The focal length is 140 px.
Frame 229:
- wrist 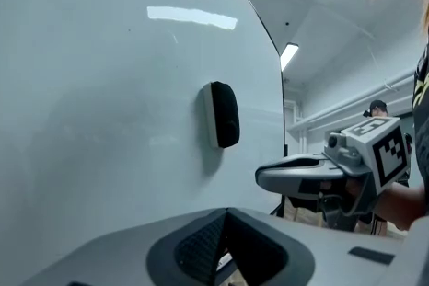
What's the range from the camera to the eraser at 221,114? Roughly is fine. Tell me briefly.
The eraser at 221,114 lies at roughly 0.20 m from the camera.
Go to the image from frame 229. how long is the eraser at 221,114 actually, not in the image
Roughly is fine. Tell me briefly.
End to end, the eraser at 221,114 spans about 0.10 m.
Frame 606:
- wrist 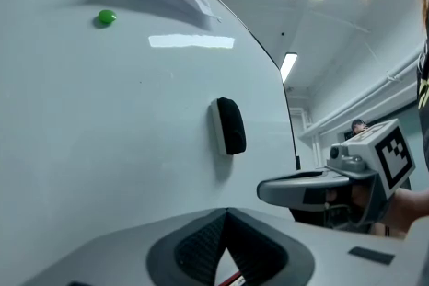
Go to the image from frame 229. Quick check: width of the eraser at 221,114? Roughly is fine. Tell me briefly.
To grasp the eraser at 221,114, the gripper must open about 0.05 m.
